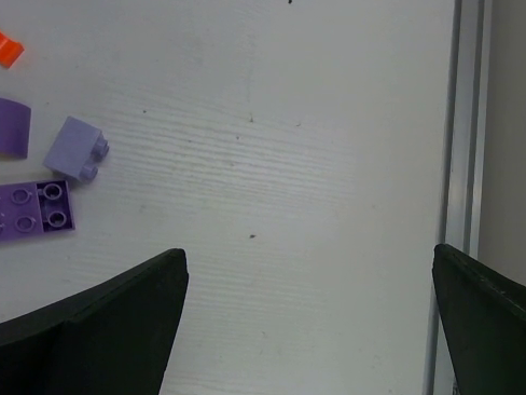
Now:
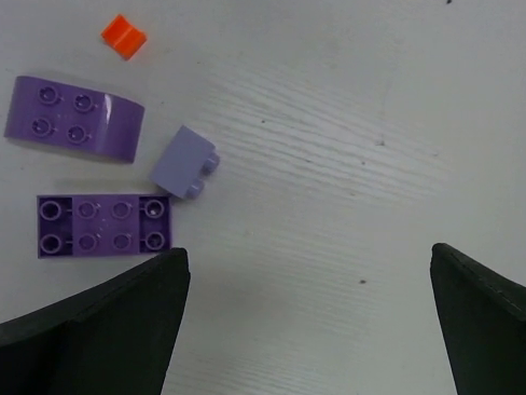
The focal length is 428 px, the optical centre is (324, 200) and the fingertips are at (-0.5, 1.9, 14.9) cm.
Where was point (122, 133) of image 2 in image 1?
[12, 131]
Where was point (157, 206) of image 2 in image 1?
[55, 189]
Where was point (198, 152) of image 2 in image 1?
[87, 137]
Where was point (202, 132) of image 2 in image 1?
[88, 121]
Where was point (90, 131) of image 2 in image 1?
out of view
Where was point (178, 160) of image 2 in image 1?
[69, 146]
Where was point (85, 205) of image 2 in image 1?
out of view
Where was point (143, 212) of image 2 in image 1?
[43, 195]
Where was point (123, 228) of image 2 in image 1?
[24, 211]
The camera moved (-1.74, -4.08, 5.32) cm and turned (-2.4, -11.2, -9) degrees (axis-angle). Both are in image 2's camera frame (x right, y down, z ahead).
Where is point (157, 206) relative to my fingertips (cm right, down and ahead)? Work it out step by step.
In image 1: (55, 189)
Lens distortion: small
With the camera's turn undone = (55, 189) rotated by (2.4, 11.2, 9) degrees = (165, 141)
Disparity in y = 141 - 206 = -65 px
Pixels from centre = 141 - 200 = -59 px
Depth = (focal length · move down - pixels from centre · move ahead) / disparity = (428 · (-4.08) - (-59) · 5.32) / (-65) = (-1746.24 - (-313.88)) / (-65) = -1432.36 / (-65) = 22.0 cm
Right of the camera = (x - centre x) · depth / focal length = (157 - 324) · 22.0 / 428 = -8.6 cm
Down from the camera = (y - centre y) · depth / focal length = (206 - 200) · 22.0 / 428 = 0.3 cm
Offset = (right, down, depth) - fingertips = (-8.6, 0.3, 22.0) - (-0.5, 1.9, 14.9) = (-8.1, -1.6, 7.1) cm
Would the fingertips close on that exact spot? no
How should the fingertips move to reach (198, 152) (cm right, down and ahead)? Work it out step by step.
In image 1: (87, 137)
Lens distortion: small
With the camera's turn undone = (87, 137) rotated by (2.4, 11.2, 9) degrees = (198, 97)
Disparity in y = 97 - 152 = -55 px
Pixels from centre = 97 - 200 = -103 px
Depth = (focal length · move down - pixels from centre · move ahead) / disparity = (428 · (-4.08) - (-103) · 5.32) / (-55) = (-1746.24 - (-547.96)) / (-55) = -1198.28 / (-55) = 21.8 cm
Right of the camera = (x - centre x) · depth / focal length = (198 - 324) · 21.8 / 428 = -6.4 cm
Down from the camera = (y - centre y) · depth / focal length = (152 - 200) · 21.8 / 428 = -2.4 cm
Offset = (right, down, depth) - fingertips = (-6.4, -2.4, 21.8) - (-0.5, 1.9, 14.9) = (-5.9, -4.3, 6.9) cm
Would the fingertips close on that exact spot? no
